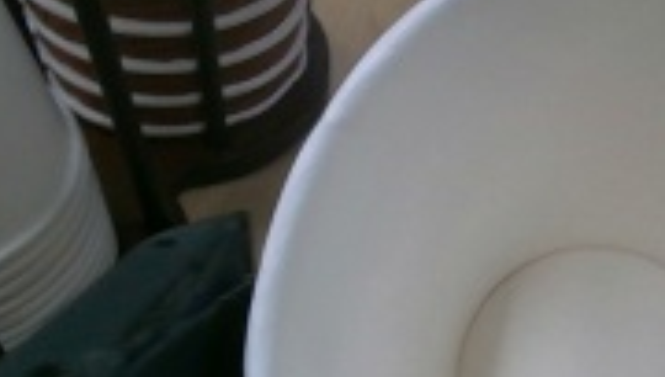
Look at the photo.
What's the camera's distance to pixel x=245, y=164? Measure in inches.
11.3 inches.
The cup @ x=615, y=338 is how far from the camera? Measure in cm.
11.3 centimeters.
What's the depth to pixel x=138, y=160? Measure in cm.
23.6 centimeters.
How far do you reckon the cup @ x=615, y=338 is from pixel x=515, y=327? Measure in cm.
1.5 centimeters.
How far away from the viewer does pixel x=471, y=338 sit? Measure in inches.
4.6 inches.
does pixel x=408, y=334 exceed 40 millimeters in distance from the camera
Yes.
